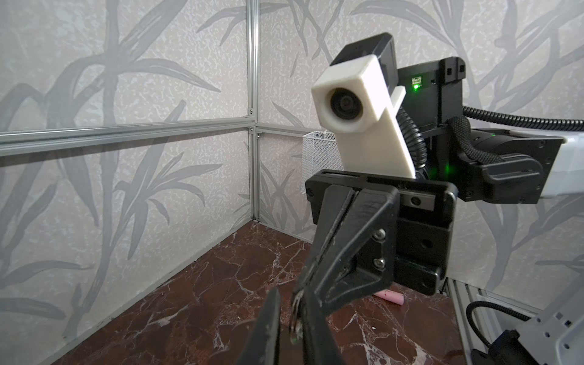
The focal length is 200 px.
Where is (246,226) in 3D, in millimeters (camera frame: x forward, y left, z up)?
(834, 181, -170)

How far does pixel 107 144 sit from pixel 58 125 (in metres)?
0.075

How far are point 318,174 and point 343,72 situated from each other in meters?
0.086

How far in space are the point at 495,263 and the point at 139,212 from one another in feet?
3.167

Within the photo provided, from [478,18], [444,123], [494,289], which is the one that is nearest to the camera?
[444,123]

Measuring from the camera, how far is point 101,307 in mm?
478

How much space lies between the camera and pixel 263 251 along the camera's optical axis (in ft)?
2.308

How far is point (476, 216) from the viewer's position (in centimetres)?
55.8

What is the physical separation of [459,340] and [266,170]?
2.405ft

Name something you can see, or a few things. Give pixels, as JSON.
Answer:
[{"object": "metal keyring", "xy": [297, 315]}]

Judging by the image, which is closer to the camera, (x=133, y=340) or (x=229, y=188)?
(x=133, y=340)

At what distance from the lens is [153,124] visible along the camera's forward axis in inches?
18.95

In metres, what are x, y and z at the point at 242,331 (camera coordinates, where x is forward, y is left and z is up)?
(0.460, 0.109, -0.314)

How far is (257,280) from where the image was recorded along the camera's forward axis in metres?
0.588

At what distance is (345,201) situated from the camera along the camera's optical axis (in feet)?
0.445

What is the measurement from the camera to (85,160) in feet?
1.343

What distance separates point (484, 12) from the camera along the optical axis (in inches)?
17.95

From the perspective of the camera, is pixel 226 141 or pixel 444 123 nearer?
pixel 444 123
